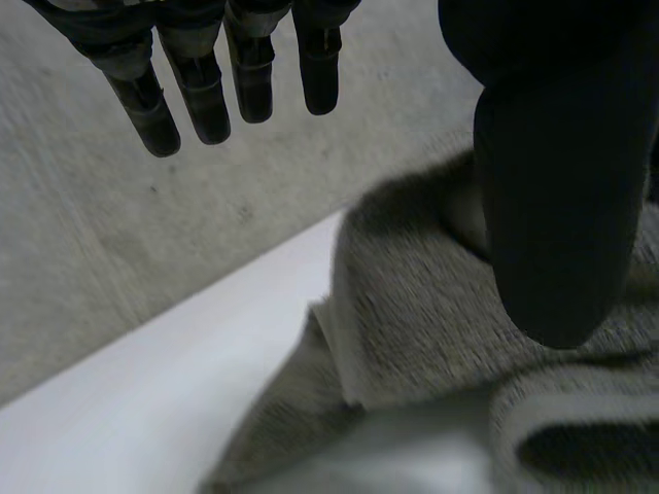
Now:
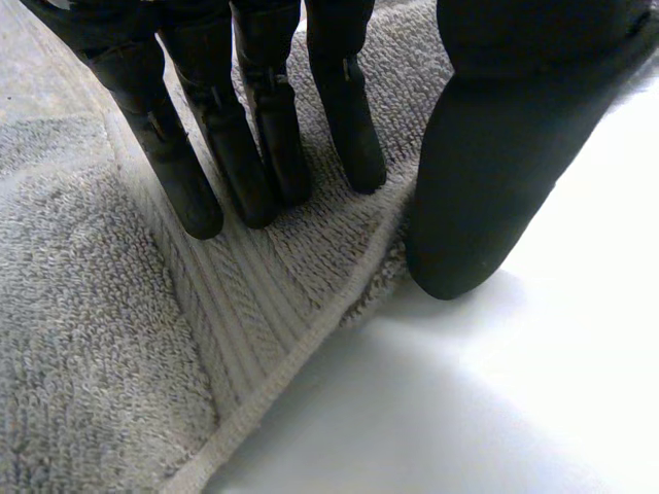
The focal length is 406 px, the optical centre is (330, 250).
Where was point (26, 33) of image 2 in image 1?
[69, 238]
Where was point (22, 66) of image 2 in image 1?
[57, 269]
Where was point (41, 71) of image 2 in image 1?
[75, 272]
